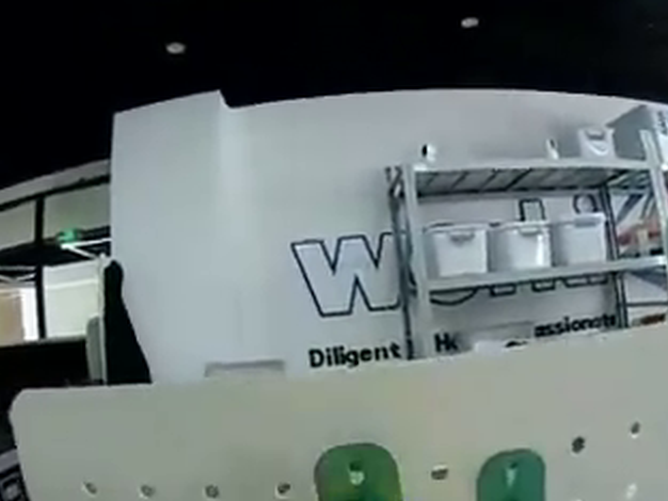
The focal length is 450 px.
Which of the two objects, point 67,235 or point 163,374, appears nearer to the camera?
point 163,374

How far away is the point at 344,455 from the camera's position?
0.12m

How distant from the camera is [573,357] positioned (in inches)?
5.32

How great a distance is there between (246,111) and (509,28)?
1.76m

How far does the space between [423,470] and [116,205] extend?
113.77 inches

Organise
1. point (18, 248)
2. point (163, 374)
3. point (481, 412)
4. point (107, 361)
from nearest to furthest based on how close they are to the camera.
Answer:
point (481, 412)
point (107, 361)
point (163, 374)
point (18, 248)

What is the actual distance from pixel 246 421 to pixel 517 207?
2920 mm

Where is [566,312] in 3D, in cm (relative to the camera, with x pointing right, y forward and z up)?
(153.6, 267.8, -38.4)

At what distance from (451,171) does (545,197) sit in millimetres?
982

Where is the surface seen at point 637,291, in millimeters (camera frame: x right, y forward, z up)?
(2112, 2628, -235)

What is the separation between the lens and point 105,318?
7.374 ft

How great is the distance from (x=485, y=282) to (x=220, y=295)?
1466 mm

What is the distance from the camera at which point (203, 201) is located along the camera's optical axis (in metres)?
2.64

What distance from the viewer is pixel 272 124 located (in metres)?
2.87

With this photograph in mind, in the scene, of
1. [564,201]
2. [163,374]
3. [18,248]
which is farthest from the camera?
[18,248]

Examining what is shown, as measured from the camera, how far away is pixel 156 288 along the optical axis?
2526mm

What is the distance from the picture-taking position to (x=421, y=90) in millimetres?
2893

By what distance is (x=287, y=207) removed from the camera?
276.4cm

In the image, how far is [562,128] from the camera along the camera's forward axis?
2.84 m

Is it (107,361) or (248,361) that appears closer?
(107,361)

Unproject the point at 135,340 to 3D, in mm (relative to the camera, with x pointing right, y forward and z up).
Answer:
(-1113, 2306, -475)

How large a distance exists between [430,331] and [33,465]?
2.15 metres

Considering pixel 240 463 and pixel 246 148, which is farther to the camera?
pixel 246 148
